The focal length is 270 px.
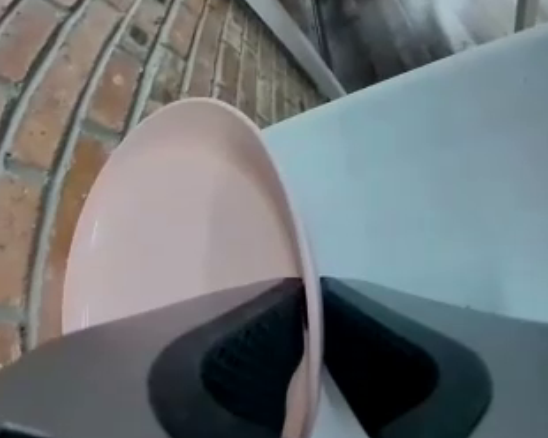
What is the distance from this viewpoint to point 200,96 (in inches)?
16.15

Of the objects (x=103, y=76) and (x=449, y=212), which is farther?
(x=103, y=76)

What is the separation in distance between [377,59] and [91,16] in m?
1.13

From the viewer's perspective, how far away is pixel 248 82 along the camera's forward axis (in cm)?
52.8

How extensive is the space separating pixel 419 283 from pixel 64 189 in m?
0.31

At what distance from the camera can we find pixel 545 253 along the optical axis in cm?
7.3

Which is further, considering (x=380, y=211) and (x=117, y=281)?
(x=117, y=281)

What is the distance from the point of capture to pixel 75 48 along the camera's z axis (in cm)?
24.2

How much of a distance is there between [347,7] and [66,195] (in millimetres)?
1543

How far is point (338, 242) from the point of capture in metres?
0.12

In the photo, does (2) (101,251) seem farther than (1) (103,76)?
No

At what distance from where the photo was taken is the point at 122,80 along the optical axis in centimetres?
29.7

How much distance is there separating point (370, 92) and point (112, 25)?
14.49 inches

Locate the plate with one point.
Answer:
(177, 234)

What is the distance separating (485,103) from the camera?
90mm

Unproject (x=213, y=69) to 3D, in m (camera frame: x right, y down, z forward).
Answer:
(-0.120, -0.269, 0.440)

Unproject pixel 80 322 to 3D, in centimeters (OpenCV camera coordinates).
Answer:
(-16.3, 9.4, 21.0)

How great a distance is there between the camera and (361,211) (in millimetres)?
121
